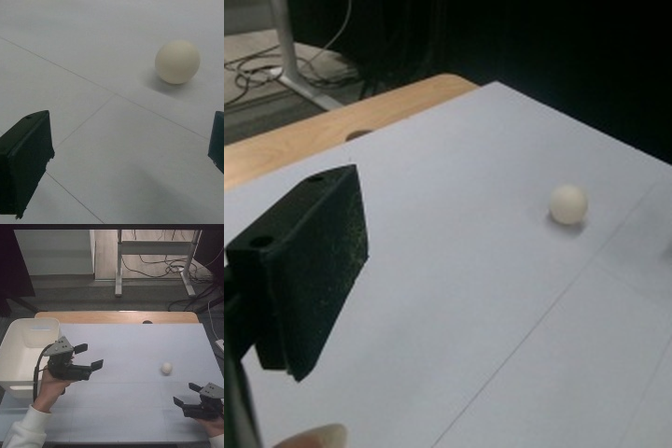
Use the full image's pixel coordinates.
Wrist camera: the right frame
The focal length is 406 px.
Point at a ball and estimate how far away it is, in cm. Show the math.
Position in the image: (568, 204)
Edge pixels: (568, 183), (568, 227)
Apparent span = 227 − 183 = 44 px
Real span ≈ 4.3 cm
Distance from the camera = focal length × real span ÷ apparent span = 406 × 4.3 ÷ 44 = 39.7 cm
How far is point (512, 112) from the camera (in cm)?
59.7
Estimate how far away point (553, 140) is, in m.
0.552
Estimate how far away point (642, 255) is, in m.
0.407
